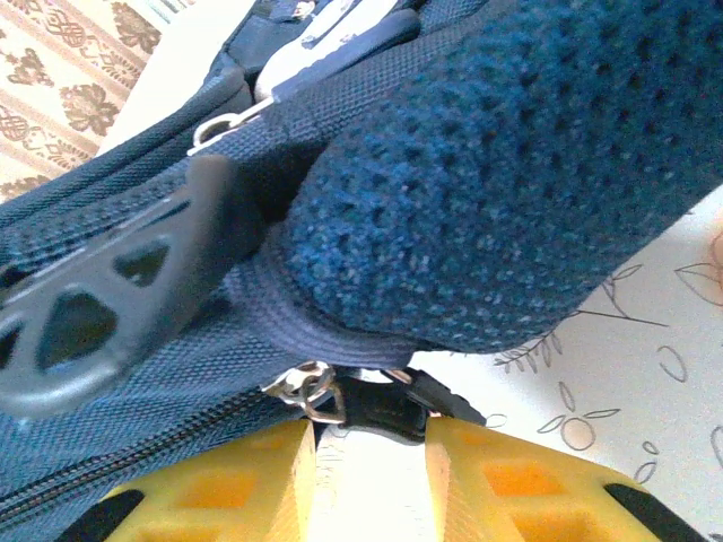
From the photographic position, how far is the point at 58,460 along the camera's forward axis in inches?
2.71

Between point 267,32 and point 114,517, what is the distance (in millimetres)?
266

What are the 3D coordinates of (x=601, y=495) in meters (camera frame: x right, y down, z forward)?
(0.033, 0.031, 0.060)

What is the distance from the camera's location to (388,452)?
0.166 metres

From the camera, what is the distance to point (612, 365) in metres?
0.135

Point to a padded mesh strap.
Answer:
[497,181]

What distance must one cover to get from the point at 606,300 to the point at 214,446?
4.95 inches

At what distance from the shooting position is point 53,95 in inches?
21.71

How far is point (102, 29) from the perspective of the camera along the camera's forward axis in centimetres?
57.9

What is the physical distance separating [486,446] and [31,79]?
0.681m

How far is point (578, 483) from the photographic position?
0.063 meters

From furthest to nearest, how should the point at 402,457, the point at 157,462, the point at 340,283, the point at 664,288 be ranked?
1. the point at 402,457
2. the point at 664,288
3. the point at 157,462
4. the point at 340,283

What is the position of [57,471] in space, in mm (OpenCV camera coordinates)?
(-51, 33, 72)

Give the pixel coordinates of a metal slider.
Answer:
(303,386)

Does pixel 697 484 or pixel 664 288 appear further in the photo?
pixel 664 288

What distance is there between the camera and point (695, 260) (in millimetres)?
133

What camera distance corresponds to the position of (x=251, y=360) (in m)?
0.064

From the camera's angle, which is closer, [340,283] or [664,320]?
[340,283]
